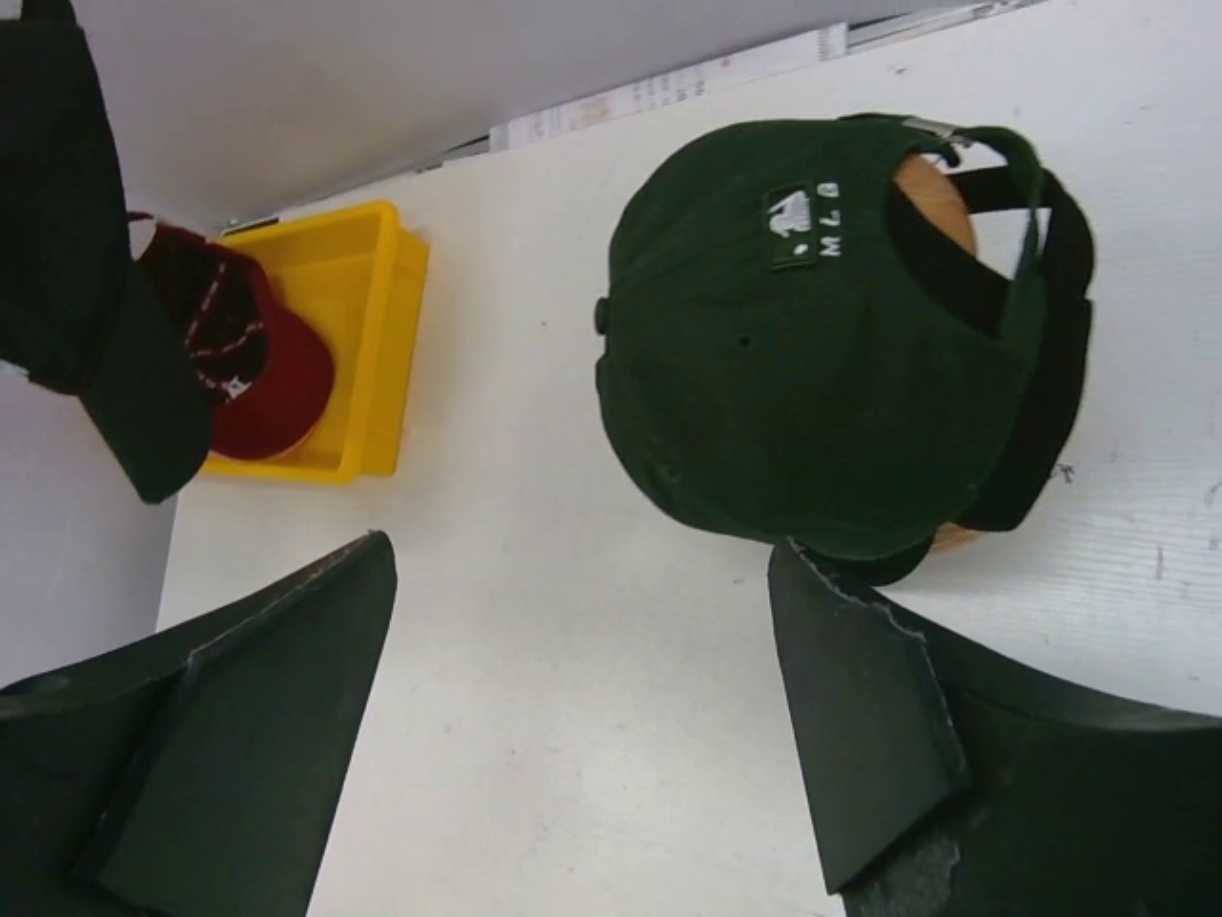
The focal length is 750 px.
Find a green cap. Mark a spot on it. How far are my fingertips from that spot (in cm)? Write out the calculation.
Where the fingertips would meet: at (579, 553), depth ~ 14.9 cm
Green cap: at (802, 363), depth ~ 23.8 cm
Ahead = object depth - fingertip depth = 23.8 - 14.9 = 8.9 cm
Right of the fingertips ~ 6.7 cm
Down from the fingertips ~ -5.0 cm
Distance = sqrt(ahead**2 + right**2 + down**2) = sqrt(8.9**2 + 6.7**2 + (-5.0)**2) = 12.2 cm
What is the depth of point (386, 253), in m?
0.634
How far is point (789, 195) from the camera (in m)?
0.245
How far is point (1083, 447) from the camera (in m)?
0.394
